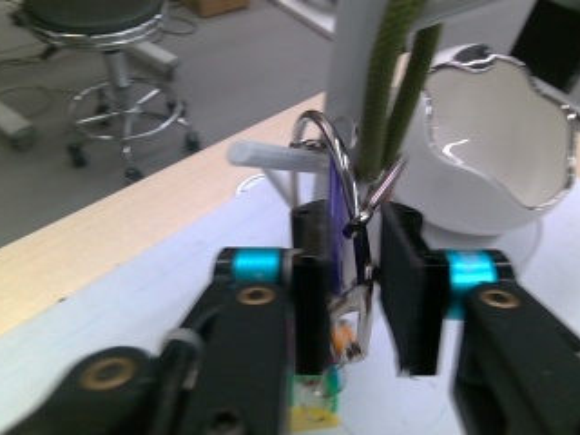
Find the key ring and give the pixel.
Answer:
(341, 169)

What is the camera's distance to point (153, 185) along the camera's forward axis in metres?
0.342

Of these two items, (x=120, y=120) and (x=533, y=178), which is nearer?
(x=533, y=178)

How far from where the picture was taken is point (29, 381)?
21.8cm

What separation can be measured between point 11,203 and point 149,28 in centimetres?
61.7

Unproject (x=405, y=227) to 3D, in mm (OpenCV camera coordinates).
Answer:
(27, 2, 90)

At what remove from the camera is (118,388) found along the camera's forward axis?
53 millimetres

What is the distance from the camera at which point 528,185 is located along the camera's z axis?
0.897 feet

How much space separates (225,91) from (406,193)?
4.514ft

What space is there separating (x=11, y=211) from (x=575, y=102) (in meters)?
2.097

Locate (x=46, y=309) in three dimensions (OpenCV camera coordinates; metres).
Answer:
(-0.146, 0.055, 0.245)

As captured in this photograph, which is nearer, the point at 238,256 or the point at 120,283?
the point at 238,256

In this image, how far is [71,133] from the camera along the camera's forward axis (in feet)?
4.261

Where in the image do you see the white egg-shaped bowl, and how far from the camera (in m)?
(499, 149), 0.297 m

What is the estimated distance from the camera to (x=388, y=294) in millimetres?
91

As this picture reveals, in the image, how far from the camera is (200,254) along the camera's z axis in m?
0.276

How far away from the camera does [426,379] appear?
0.227 meters

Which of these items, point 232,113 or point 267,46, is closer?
point 232,113

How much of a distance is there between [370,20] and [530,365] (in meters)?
0.087
